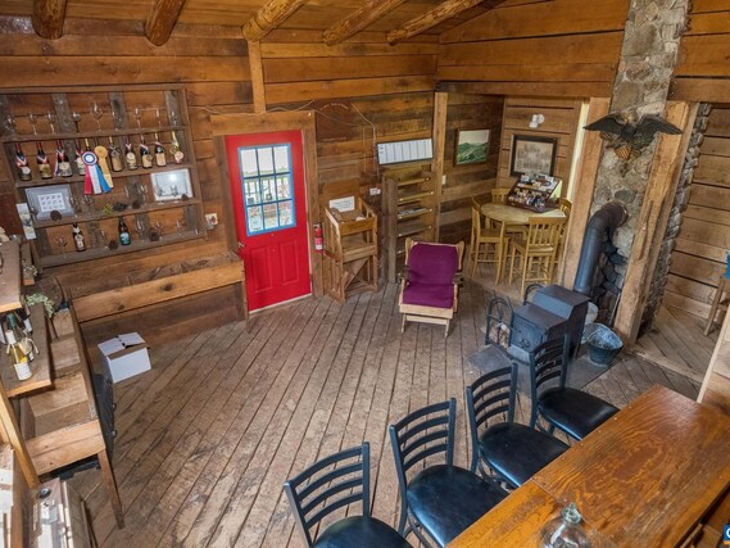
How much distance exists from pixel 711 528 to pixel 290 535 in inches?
86.2

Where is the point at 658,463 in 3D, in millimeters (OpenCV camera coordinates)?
(1299, 840, 2060)

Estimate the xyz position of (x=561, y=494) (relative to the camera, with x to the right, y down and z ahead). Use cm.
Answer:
(81, 91, 192)

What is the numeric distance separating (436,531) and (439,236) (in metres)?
4.48

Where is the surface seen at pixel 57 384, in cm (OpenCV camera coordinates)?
(-181, 65, 270)

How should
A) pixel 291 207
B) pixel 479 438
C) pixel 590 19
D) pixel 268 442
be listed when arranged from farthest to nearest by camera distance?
pixel 291 207, pixel 590 19, pixel 268 442, pixel 479 438

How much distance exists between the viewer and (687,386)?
3766mm

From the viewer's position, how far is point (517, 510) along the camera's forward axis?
1856mm

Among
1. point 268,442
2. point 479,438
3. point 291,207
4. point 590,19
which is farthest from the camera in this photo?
point 291,207

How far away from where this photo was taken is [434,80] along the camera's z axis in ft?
17.7

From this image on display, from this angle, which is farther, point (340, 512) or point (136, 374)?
point (136, 374)

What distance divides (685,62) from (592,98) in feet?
2.39

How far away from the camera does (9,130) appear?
3265 mm

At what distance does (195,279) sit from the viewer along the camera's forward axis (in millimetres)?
4091

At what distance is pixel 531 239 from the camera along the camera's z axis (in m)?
5.32

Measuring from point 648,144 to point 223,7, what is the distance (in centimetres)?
343

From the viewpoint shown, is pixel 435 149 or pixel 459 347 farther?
pixel 435 149

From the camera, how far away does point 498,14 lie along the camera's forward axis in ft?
14.8

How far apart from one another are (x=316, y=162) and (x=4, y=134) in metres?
2.56

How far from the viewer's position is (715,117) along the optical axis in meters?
4.34

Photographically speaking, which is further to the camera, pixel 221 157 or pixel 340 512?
pixel 221 157

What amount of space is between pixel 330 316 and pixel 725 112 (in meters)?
4.20

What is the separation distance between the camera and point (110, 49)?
341cm
